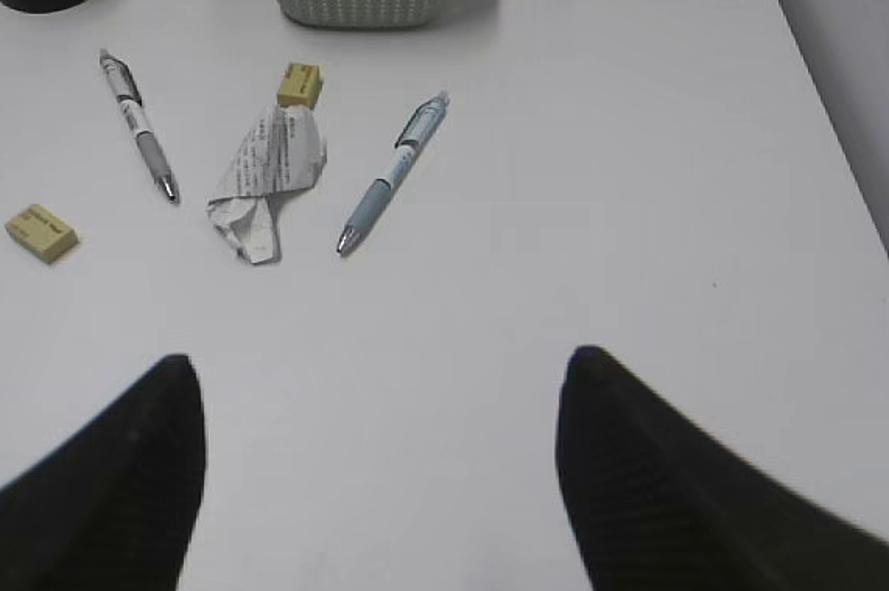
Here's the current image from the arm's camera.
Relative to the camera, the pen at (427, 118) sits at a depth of 474mm.
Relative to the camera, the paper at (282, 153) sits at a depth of 430mm.
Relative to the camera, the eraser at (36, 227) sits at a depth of 409mm.
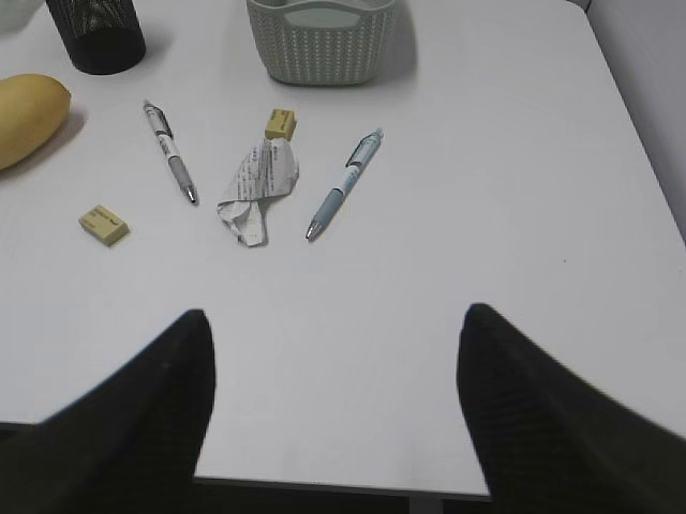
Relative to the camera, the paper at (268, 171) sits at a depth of 431mm.
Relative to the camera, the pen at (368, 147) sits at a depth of 476mm.
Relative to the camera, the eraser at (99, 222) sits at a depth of 411mm.
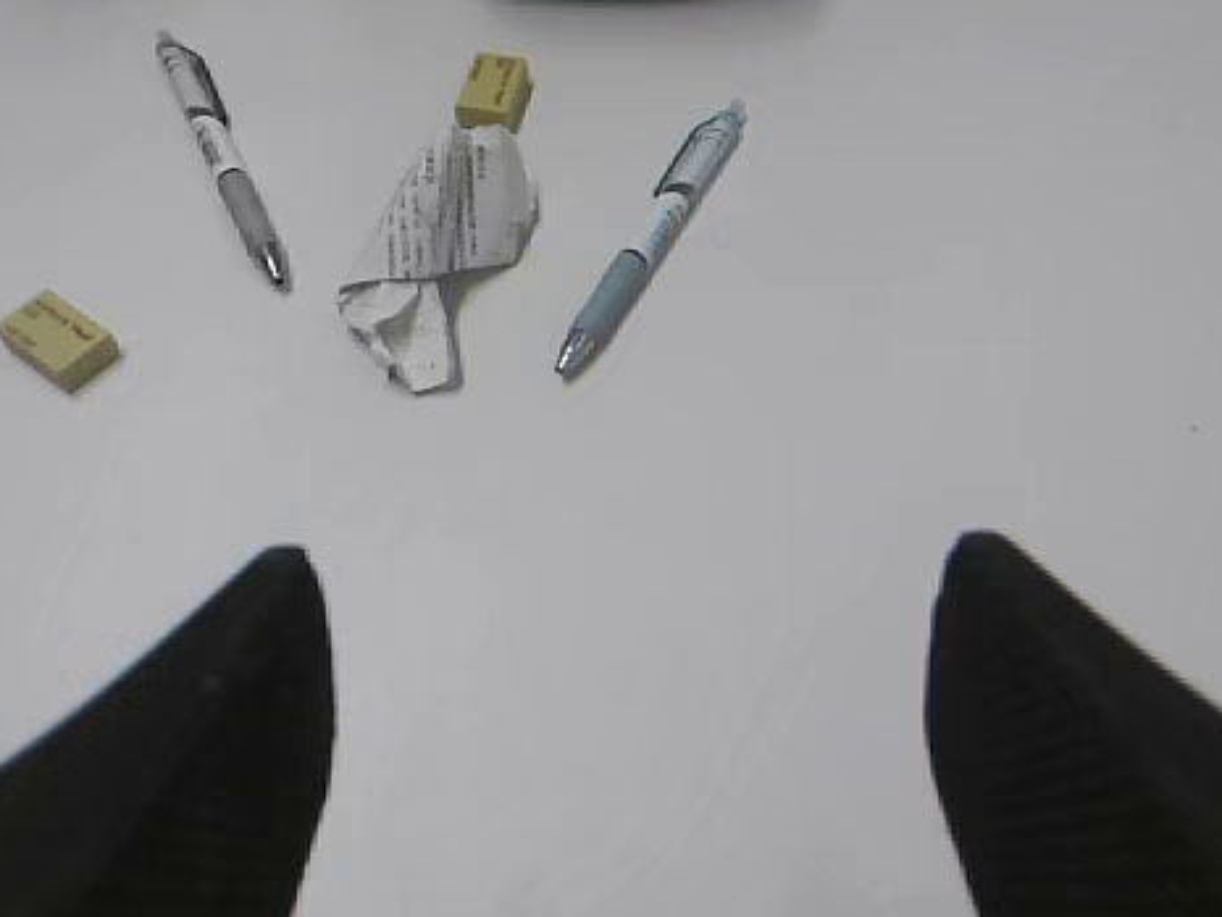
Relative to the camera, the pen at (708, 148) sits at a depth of 474mm.
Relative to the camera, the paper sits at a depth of 430mm.
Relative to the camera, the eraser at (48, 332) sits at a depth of 409mm.
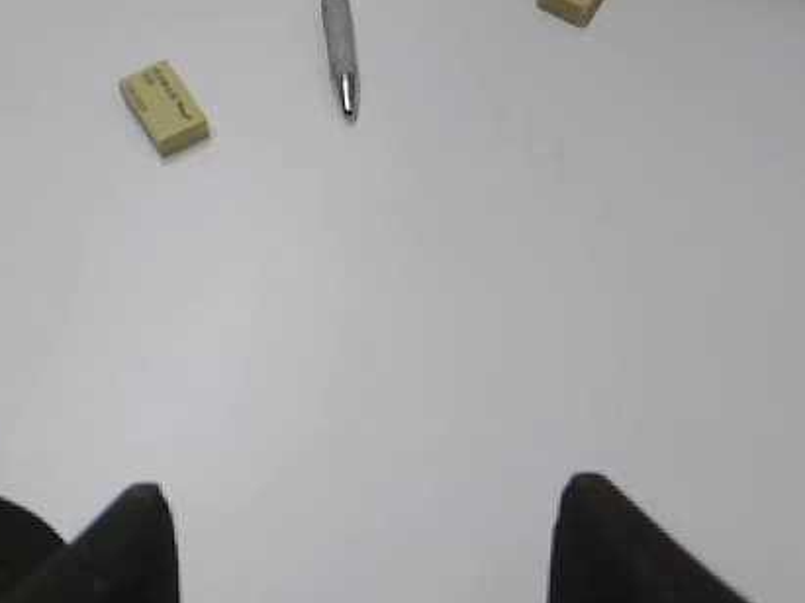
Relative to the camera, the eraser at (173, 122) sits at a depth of 360mm.
